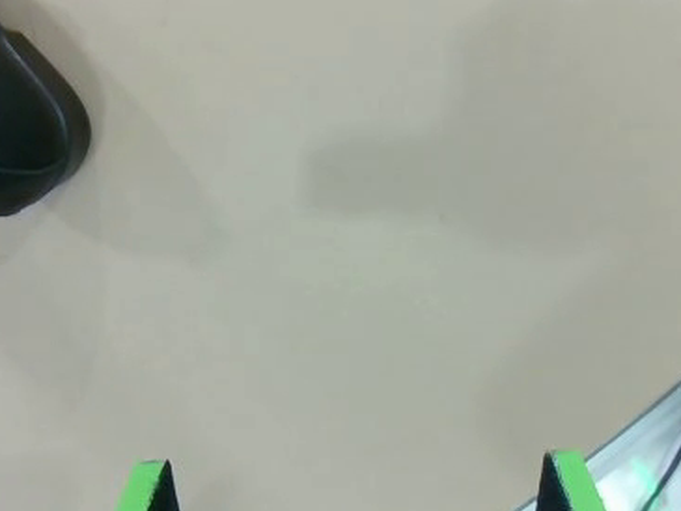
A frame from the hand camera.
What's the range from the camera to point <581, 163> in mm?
306 mm
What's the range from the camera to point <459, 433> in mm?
350 mm
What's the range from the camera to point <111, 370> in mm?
360 mm
